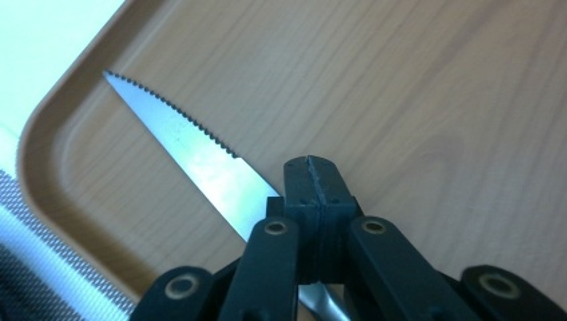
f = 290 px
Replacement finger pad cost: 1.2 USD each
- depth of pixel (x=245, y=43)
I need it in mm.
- 129 mm
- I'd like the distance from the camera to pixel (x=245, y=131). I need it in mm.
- 121 mm
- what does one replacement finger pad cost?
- 1.2 USD
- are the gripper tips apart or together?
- The tips are together.
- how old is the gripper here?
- Can't tell from a photo.
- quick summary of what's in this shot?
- A black gripper is over a shiny metal knife with a partly serrated edge, lying on a wood-grain tray.
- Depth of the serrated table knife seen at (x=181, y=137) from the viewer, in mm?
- 120 mm
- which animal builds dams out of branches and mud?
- Beavers build dams from branches and mud.
